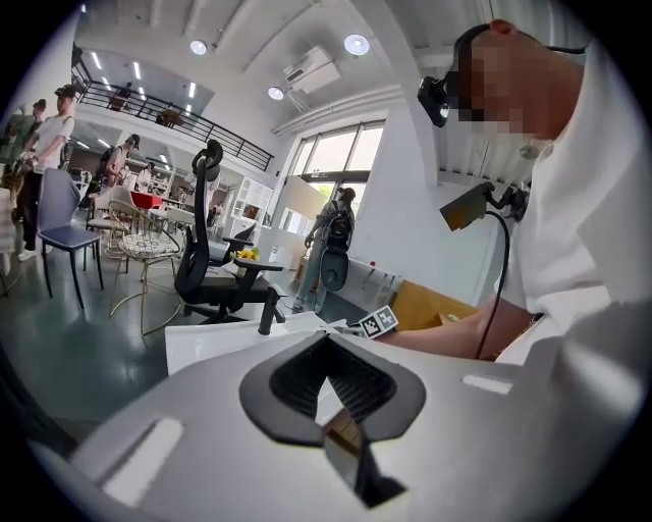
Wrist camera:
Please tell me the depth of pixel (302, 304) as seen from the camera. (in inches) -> I'd estimate 75.2 in.
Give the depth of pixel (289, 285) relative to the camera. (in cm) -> I'd say 251.2 cm.
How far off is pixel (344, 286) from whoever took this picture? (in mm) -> About 2798 mm.
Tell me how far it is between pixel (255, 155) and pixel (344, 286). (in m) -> Looks like 5.456 m.
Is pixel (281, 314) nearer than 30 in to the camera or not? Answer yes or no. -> Yes
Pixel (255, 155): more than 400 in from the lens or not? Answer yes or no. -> No
